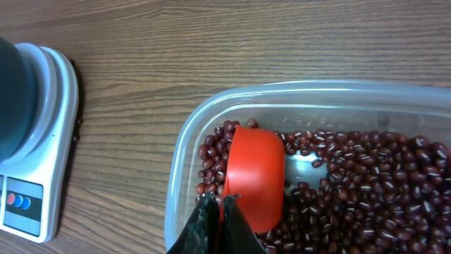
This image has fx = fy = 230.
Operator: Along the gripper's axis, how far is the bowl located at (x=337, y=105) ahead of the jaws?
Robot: 3.3cm
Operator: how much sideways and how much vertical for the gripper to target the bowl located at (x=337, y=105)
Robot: 5.5cm right and 3.4cm up
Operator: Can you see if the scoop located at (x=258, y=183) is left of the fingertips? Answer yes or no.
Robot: no
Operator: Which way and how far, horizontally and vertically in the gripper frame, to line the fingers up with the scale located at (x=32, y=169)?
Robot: 21.3cm left and 7.7cm down
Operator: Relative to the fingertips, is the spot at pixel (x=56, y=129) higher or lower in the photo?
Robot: higher
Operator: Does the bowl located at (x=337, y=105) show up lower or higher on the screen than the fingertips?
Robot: higher
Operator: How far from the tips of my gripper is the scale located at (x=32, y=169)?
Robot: 26.3cm
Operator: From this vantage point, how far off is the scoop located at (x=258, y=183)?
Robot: 12.3cm
